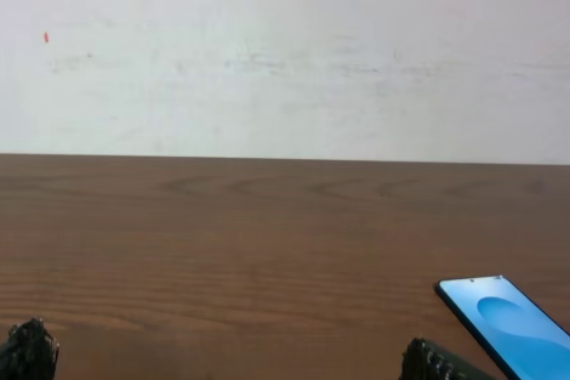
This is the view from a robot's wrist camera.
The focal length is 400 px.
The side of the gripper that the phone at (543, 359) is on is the right.
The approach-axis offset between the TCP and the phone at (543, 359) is 15.0 cm.
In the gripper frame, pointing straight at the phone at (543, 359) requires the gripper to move down.
